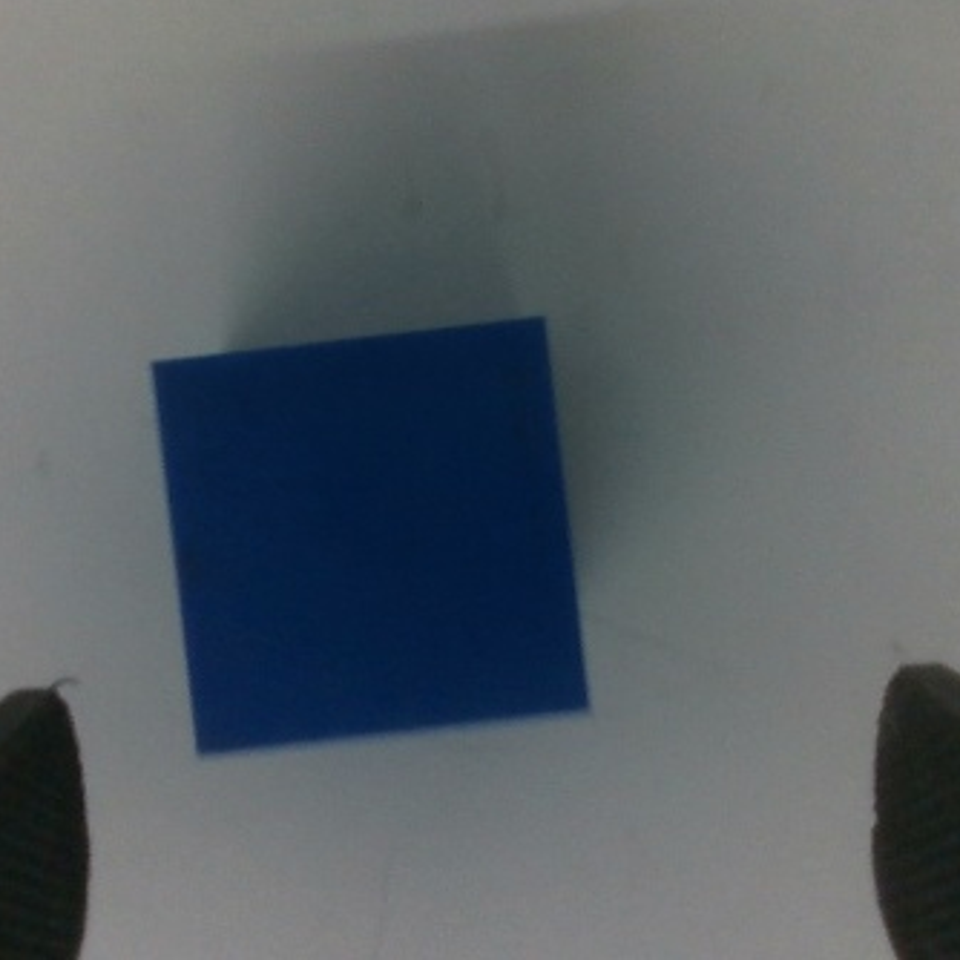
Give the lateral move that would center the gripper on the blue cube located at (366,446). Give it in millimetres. left 13
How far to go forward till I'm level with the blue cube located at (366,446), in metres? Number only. 0.053
